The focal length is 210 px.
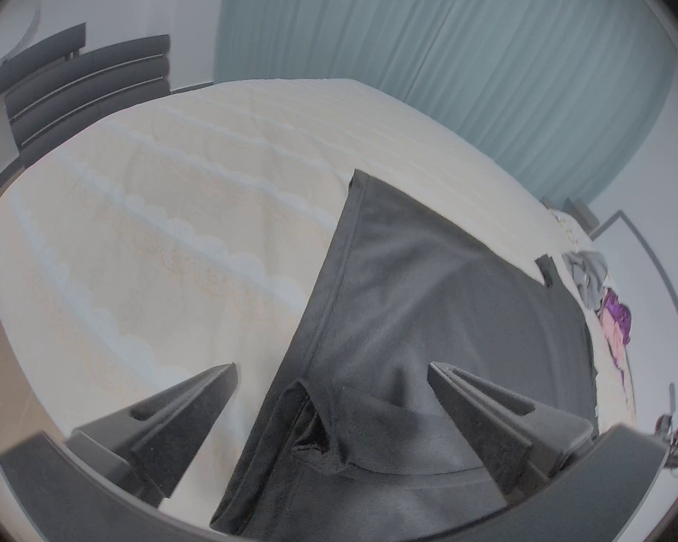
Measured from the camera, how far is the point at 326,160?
0.764ft

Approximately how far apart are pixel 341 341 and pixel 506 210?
1.781 ft

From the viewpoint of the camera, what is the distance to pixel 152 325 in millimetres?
87

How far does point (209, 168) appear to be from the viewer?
16.4cm

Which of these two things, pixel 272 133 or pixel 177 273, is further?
pixel 272 133

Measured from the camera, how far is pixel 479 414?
5.3 centimetres

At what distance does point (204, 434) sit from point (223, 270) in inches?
3.57

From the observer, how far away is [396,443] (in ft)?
0.313

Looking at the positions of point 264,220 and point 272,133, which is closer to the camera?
point 264,220

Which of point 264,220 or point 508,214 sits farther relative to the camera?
point 508,214

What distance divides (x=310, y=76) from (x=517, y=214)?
1625 millimetres

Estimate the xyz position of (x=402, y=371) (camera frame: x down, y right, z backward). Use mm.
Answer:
(63, 40, -122)

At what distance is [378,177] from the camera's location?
25.0 cm

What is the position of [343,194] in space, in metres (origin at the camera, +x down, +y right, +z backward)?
(-0.077, 0.005, -0.203)

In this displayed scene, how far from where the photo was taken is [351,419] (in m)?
0.097

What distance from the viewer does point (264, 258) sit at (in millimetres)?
135

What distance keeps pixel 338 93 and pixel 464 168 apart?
44.1 centimetres

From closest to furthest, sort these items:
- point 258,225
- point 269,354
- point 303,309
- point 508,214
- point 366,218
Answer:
point 269,354, point 303,309, point 258,225, point 366,218, point 508,214

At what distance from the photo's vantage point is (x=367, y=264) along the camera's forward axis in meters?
0.156

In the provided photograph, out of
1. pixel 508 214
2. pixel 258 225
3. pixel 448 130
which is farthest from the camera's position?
pixel 448 130

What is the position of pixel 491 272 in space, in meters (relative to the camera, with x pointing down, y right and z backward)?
(0.002, 0.184, -0.219)

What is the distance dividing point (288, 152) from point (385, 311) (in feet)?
0.666

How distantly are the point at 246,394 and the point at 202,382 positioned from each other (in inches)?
1.19
